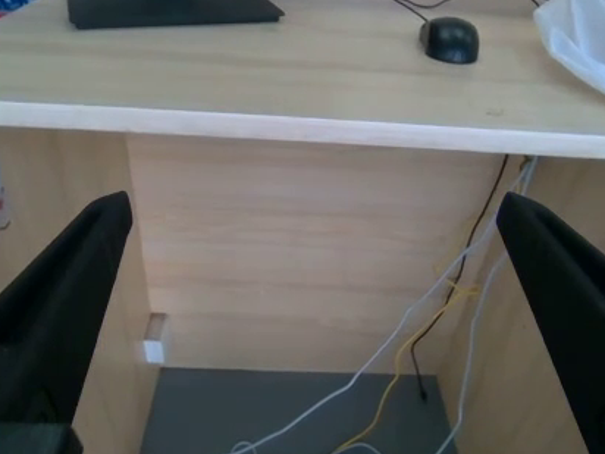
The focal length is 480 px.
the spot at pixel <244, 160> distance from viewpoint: 0.902 meters
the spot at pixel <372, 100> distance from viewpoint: 0.371 meters
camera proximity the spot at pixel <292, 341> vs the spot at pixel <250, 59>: The spot at pixel <250, 59>
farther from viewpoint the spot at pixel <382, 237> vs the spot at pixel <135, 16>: The spot at pixel <382, 237>
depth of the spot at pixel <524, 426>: 0.916 meters
